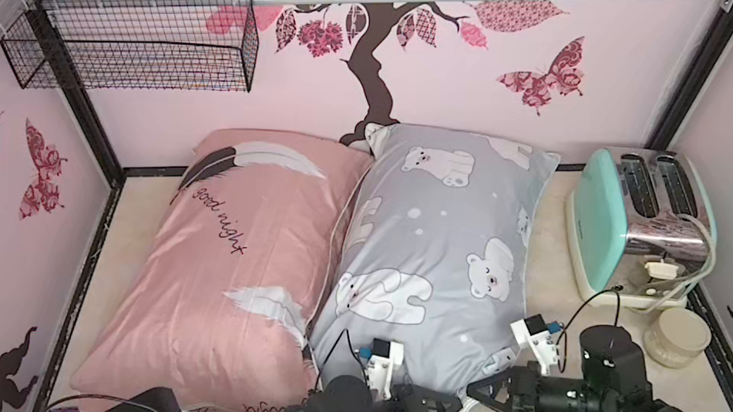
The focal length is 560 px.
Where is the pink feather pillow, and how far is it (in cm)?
(215, 299), 84.4 cm
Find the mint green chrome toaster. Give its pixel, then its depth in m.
(643, 219), 0.898 m
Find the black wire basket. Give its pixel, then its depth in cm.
(151, 25), 96.1 cm
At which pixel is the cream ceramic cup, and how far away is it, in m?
(679, 336), 0.897 m
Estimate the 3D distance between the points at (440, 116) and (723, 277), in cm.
62.5
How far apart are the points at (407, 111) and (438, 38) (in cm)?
18.1
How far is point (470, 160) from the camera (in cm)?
104.5
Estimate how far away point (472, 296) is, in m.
0.843
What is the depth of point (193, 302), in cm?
85.9
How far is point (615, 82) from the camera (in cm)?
114.9
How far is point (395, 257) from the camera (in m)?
0.892
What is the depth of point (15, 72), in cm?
86.3
